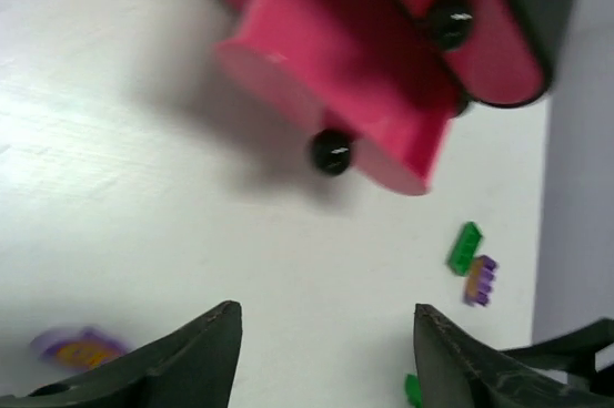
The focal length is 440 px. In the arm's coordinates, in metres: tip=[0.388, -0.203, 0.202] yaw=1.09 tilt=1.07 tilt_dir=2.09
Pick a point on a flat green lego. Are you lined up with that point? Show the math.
Flat green lego: at (465, 248)
Where the gripper would land, going straight down: (134, 276)
Error right in the picture ≈ 0.388 m
Error up in the picture ≈ 0.011 m
Picture right, in the arm's axes = (cos(yaw), sin(yaw)) = (cos(1.09), sin(1.09)) = (0.462, 0.887)
Picture up, in the arm's axes = (-sin(yaw), cos(yaw)) = (-0.887, 0.462)
Move = error right · picture right + error up · picture up = 0.388 · (0.462, 0.887) + 0.011 · (-0.887, 0.462) = (0.169, 0.349) m
Target = tip + move = (0.388, -0.203) + (0.169, 0.349) = (0.557, 0.146) m
Distance to move = √(0.169² + 0.349²) = 0.388 m
Lined up (within 0.02 m)? 0.388 ≥ 0.02, so no
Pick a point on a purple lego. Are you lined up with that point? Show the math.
Purple lego: at (479, 279)
Where the gripper would land, going straight down: (134, 276)
Error right in the picture ≈ 0.411 m
Error up in the picture ≈ -0.028 m
Picture right, in the arm's axes = (cos(yaw), sin(yaw)) = (cos(1.09), sin(1.09)) = (0.462, 0.887)
Picture up, in the arm's axes = (-sin(yaw), cos(yaw)) = (-0.887, 0.462)
Move = error right · picture right + error up · picture up = 0.411 · (0.462, 0.887) + (-0.028) · (-0.887, 0.462) = (0.215, 0.352) m
Target = tip + move = (0.388, -0.203) + (0.215, 0.352) = (0.603, 0.149) m
Distance to move = √(0.215² + 0.352²) = 0.412 m
Lined up (within 0.02 m)? 0.412 ≥ 0.02, so no
